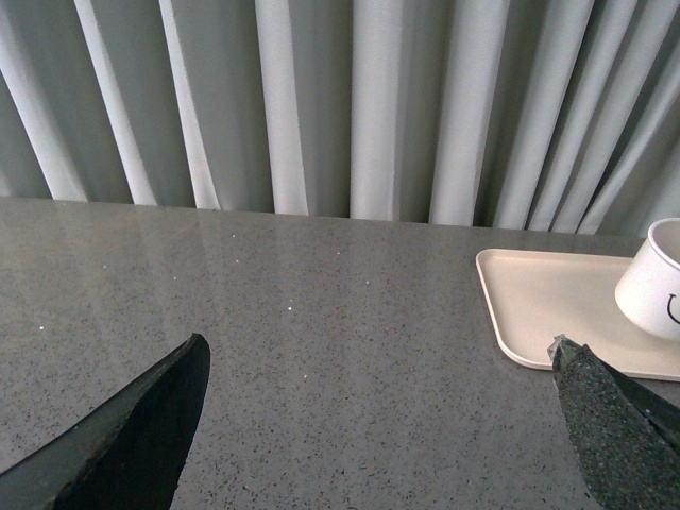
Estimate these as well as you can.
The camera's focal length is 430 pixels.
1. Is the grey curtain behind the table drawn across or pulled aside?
The grey curtain is drawn across the background.
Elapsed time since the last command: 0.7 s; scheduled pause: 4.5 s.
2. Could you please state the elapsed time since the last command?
0.7 s
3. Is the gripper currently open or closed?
It is open.
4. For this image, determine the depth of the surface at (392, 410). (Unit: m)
Roughly 0.371 m
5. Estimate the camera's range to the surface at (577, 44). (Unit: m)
Roughly 0.506 m
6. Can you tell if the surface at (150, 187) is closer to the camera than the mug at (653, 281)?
No
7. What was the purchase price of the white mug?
The photo cannot show this.
